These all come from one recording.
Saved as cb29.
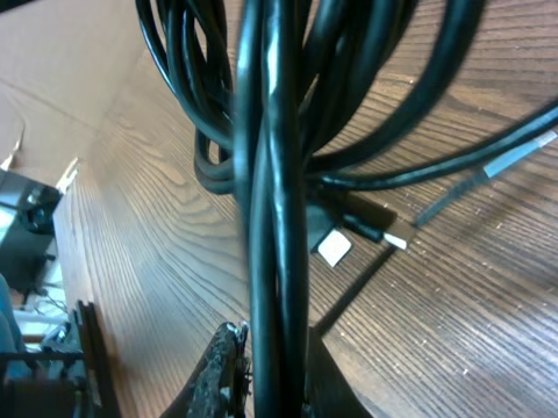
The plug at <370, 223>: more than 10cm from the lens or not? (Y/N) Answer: Y
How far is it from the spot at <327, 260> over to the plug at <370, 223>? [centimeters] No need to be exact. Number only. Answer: 4
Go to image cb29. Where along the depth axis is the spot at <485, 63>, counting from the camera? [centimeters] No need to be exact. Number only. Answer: 22
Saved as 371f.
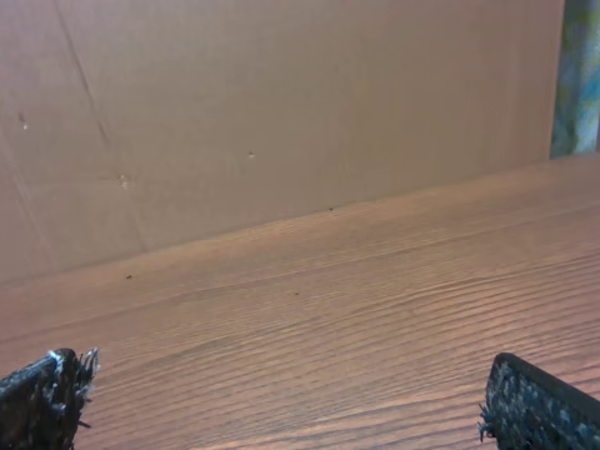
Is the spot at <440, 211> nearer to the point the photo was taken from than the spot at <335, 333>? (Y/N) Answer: N
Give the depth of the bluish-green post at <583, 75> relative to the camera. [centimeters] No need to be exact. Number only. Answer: 62
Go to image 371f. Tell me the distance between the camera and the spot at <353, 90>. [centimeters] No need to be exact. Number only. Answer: 59
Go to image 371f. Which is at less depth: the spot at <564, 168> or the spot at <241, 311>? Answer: spot at <241, 311>
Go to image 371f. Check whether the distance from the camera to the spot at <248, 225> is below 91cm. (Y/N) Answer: Y
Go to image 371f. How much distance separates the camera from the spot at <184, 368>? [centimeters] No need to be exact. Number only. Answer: 38
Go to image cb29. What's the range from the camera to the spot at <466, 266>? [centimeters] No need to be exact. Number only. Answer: 19
